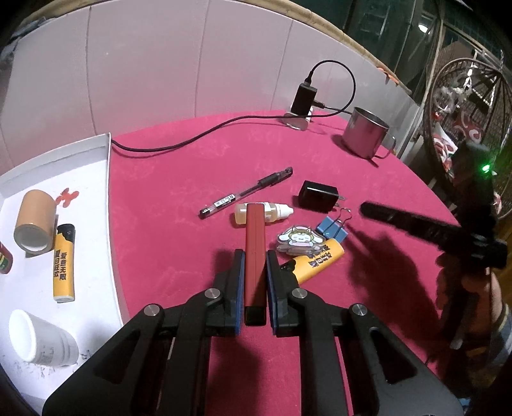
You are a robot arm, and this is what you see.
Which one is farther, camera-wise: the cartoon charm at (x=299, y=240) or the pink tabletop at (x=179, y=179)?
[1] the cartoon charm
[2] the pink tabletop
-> 2
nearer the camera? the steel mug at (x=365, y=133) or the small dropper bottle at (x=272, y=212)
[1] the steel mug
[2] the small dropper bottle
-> 2
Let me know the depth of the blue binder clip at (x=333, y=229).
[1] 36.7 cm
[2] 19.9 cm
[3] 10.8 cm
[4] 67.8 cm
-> 2
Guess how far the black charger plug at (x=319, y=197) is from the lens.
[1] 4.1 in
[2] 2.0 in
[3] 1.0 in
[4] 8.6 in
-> 4
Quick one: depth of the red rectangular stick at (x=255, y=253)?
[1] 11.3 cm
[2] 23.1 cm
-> 1
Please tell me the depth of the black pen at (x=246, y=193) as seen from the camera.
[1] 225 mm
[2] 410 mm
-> 1
